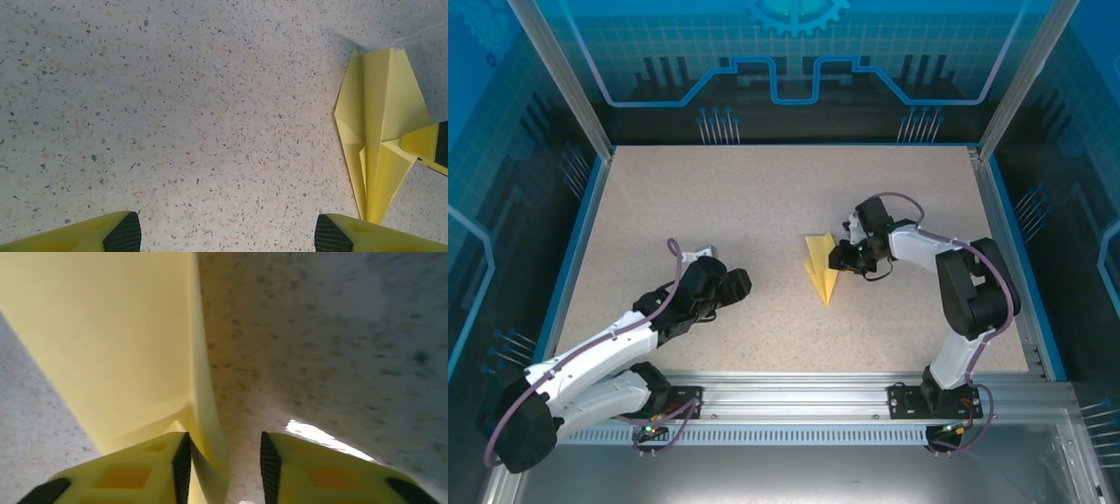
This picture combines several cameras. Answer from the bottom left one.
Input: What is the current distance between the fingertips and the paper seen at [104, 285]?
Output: approx. 9.0 centimeters
